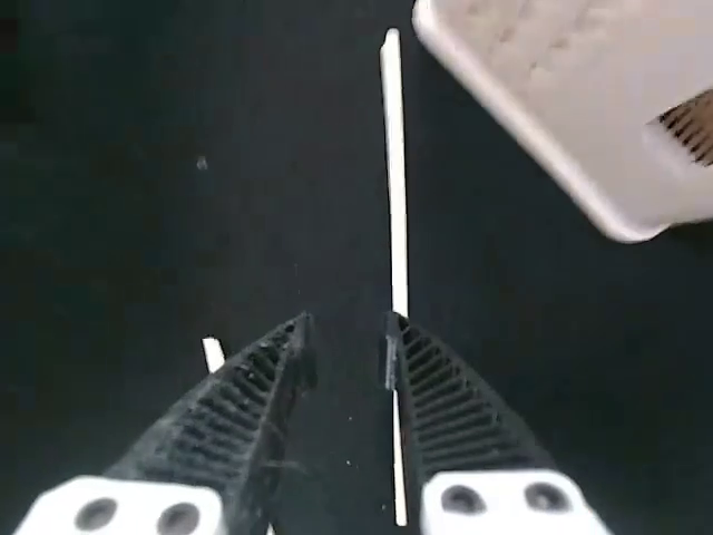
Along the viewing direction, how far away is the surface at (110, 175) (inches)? About 7.8 inches.
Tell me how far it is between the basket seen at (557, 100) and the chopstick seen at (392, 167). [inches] About 2.6 inches apart.
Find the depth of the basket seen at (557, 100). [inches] 7.6 inches from the camera.
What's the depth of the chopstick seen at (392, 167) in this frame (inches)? Roughly 8.2 inches.
